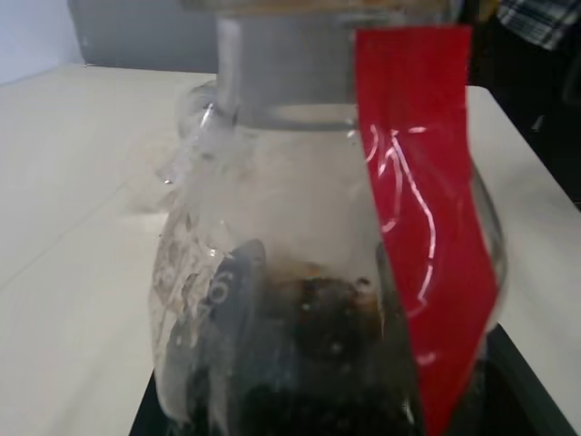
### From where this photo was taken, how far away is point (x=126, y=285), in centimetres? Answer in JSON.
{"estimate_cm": 24.2}

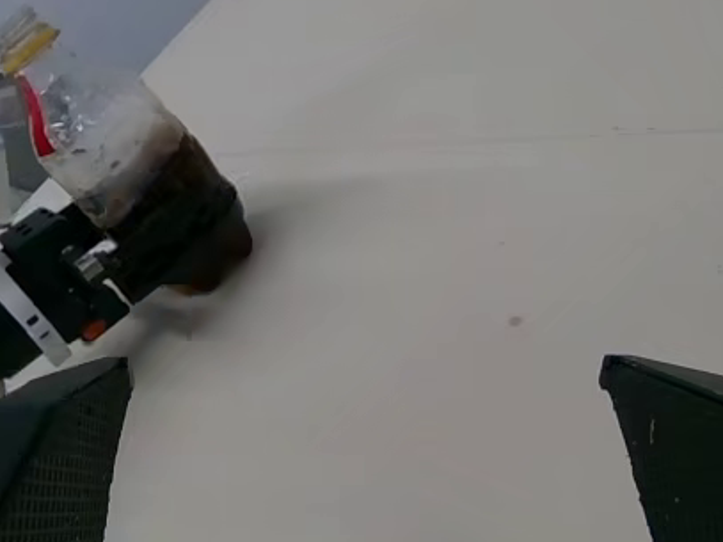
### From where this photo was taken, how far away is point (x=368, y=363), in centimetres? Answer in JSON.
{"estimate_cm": 28.1}

